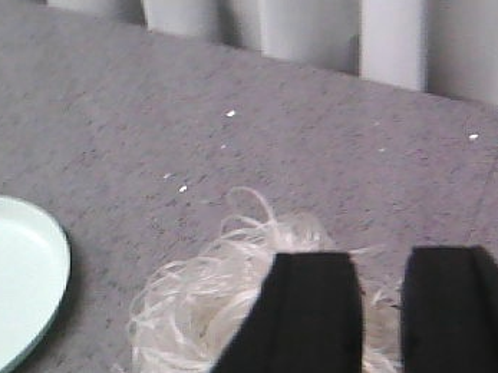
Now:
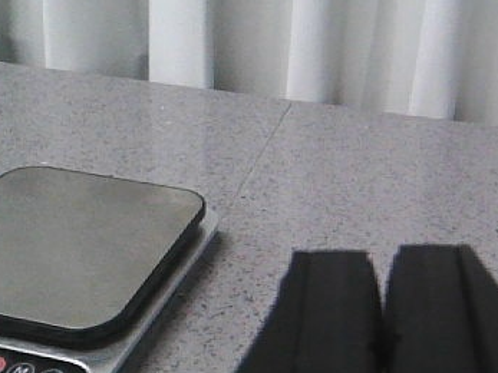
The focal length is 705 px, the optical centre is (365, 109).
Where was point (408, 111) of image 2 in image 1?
out of view
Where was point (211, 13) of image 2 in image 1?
[429, 15]
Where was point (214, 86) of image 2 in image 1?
[429, 87]
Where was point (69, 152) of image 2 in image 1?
[290, 193]
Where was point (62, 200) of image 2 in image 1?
hidden
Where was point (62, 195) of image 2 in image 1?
hidden
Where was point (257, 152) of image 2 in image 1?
[476, 202]
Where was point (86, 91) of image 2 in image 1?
[302, 91]
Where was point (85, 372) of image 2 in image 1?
out of view
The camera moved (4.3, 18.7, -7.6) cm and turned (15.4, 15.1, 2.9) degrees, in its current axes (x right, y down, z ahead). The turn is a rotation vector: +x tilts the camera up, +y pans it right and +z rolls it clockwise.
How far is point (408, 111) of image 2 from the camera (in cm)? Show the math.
Match in image 1: out of view, so can't triangulate
Depth ≈ 73.9 cm
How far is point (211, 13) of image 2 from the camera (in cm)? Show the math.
Match in image 1: (429, 15)
Lens distortion: small
Without the rotation = (429, 15) rotated by (-15.4, -15.1, -2.9) degrees = (241, 208)
Parallax in y = 208 − 13 = 195 px
Pixels from centre = 208 − 109 = 99 px
Depth = (focal length × move down − pixels from centre × move ahead) / parallax = (705 × 18.7 − 99 × (-7.6)) / 195 = (13183.5 − (-752.4)) / 195 = 13935.9 / 195 = 71.5 cm
